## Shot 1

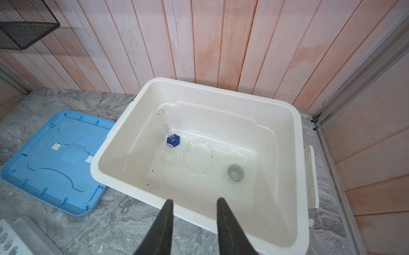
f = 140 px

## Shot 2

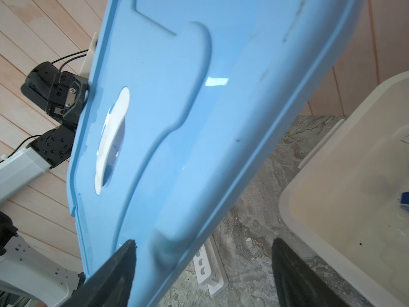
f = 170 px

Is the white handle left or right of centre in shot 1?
right
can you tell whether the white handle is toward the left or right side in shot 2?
left
